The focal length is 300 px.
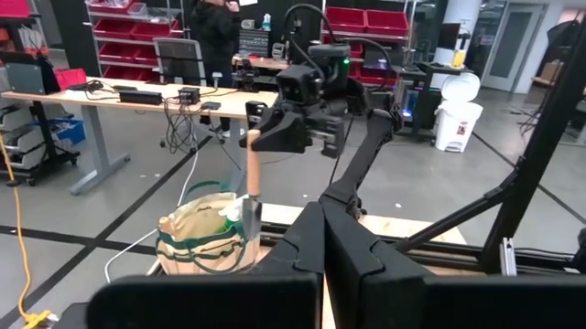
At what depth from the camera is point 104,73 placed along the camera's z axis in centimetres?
459.0

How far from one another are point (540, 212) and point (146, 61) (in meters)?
5.276

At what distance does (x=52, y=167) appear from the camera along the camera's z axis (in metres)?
2.584

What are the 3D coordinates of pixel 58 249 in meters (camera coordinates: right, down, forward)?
(-1.462, 0.506, 1.806)

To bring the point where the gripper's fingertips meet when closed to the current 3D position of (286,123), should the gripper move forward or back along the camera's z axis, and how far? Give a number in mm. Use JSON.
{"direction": "forward", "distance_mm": 300}

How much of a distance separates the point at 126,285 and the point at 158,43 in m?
3.481

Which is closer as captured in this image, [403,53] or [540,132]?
[540,132]

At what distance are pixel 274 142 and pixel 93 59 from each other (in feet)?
17.907

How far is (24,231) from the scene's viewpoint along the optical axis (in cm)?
192.2

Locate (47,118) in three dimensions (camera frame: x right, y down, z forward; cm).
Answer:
(-205.8, -40.6, 243.0)

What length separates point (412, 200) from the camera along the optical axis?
2.610 meters

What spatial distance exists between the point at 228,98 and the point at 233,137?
15.06 inches

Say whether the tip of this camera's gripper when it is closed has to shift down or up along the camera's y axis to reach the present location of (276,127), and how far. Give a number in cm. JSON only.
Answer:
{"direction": "up", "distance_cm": 7.4}

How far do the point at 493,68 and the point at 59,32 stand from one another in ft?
24.149

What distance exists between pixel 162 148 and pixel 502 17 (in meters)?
5.898

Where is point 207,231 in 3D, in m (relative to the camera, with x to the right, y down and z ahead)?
(-0.188, 0.138, 0.634)

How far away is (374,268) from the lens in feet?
0.199

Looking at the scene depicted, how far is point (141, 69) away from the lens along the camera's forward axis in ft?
15.158

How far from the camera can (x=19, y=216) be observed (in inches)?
80.91

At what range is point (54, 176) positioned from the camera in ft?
8.375

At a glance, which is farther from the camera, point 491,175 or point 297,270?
point 491,175

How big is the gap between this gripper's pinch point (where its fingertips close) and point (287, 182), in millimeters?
2658

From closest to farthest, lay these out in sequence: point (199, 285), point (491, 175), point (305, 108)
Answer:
point (199, 285) → point (305, 108) → point (491, 175)

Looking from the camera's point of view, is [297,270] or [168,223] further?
[168,223]

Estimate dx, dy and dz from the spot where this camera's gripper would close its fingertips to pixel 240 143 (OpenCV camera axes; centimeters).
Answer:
(-8.6, -5.3, 30.2)

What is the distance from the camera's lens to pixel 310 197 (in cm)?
256.0

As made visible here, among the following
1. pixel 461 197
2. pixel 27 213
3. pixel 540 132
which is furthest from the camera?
pixel 461 197
